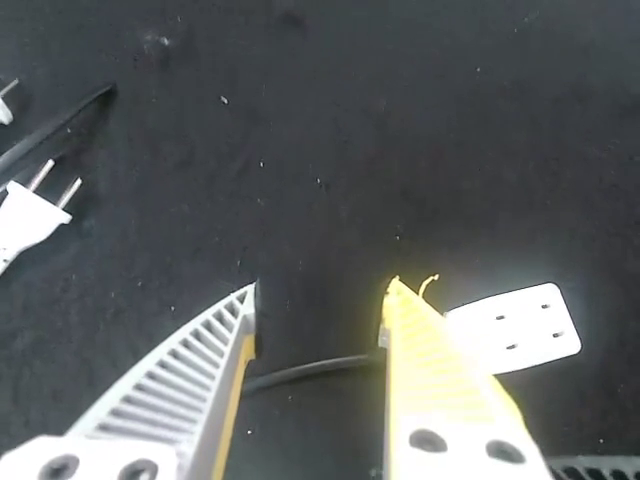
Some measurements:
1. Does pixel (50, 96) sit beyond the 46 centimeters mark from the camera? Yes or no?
No.
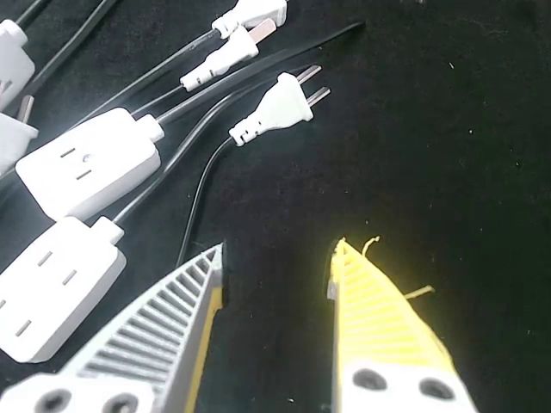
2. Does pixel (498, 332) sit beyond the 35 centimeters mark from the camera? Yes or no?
No.
